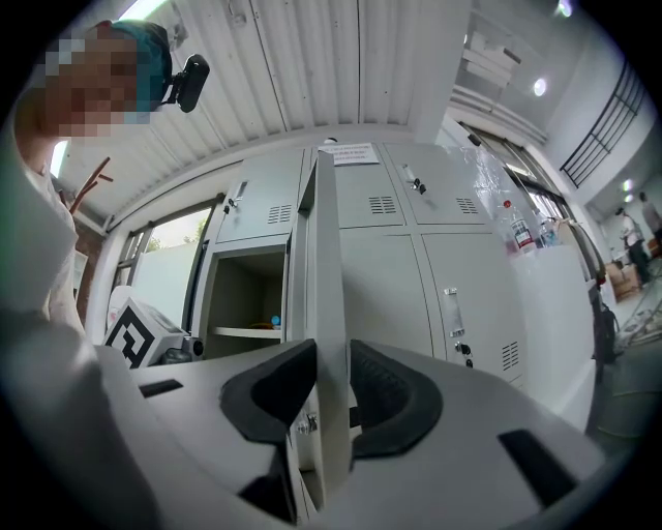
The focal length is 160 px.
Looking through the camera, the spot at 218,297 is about 40.8 cm away.
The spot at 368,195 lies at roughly 42.6 cm from the camera.
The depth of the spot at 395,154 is 50.3 cm.
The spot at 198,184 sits 135.2 cm from the camera.
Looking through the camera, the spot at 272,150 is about 128.7 cm away.
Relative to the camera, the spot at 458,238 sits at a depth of 35.0 cm.
